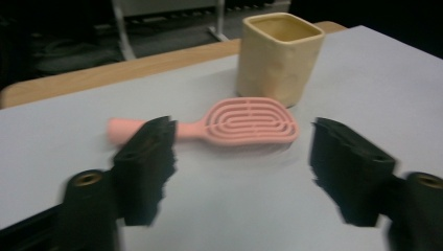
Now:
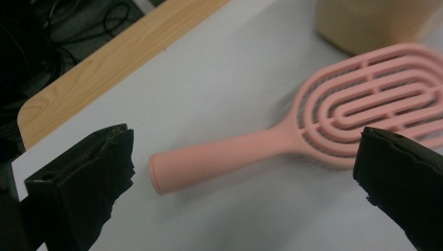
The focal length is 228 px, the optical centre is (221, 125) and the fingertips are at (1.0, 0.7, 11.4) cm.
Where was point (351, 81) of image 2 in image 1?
[239, 107]
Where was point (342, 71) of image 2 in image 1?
[236, 102]
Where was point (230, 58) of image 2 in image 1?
[181, 90]
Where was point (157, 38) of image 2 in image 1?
[137, 73]
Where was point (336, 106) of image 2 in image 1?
[228, 117]
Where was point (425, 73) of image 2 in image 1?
[275, 113]
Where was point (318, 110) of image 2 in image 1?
[218, 118]
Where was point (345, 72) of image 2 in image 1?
[237, 103]
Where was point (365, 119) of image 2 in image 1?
[241, 125]
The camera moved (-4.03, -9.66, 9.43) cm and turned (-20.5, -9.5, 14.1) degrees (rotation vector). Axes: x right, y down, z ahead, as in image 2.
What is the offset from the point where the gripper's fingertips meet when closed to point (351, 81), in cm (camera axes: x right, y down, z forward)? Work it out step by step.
Match in image 1: (239, 107)
Lens distortion: small
With the camera's turn undone = (239, 107) rotated by (20.5, 9.5, -14.1) degrees = (265, 8)
Shift in x = 265 - 351 = -86 px
Pixels from centre = 265 - 221 = 44 px
Depth = (focal length * move right - pixels from centre * move ahead) / shift = (228 * (-4.03) - 44 * 9.43) / (-86) = (-918.84 - 414.92) / (-86) = -1333.76 / (-86) = 15.5 cm
Right of the camera = (x - centre x) * depth / focal length = (351 - 221) * 15.5 / 228 = 8.8 cm
Down from the camera = (y - centre y) * depth / focal length = (81 - 125) * 15.5 / 228 = -3.0 cm
Offset = (right, down, depth) - fingertips = (8.8, -3.0, 15.5) - (1.0, 0.7, 11.4) = (7.8, -3.7, 4.1) cm
Between the fingers? no
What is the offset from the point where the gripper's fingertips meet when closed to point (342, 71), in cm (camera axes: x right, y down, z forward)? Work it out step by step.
Match in image 1: (236, 102)
Lens distortion: small
With the camera's turn undone = (236, 102) rotated by (20.5, 9.5, -14.1) degrees = (261, 3)
Shift in x = 261 - 342 = -81 px
Pixels from centre = 261 - 221 = 40 px
Depth = (focal length * move right - pixels from centre * move ahead) / shift = (228 * (-4.03) - 40 * 9.43) / (-81) = (-918.84 - 377.2) / (-81) = -1296.04 / (-81) = 16.0 cm
Right of the camera = (x - centre x) * depth / focal length = (342 - 221) * 16.0 / 228 = 8.5 cm
Down from the camera = (y - centre y) * depth / focal length = (71 - 125) * 16.0 / 228 = -3.8 cm
Offset = (right, down, depth) - fingertips = (8.5, -3.8, 16.0) - (1.0, 0.7, 11.4) = (7.5, -4.5, 4.6) cm
Between the fingers? no
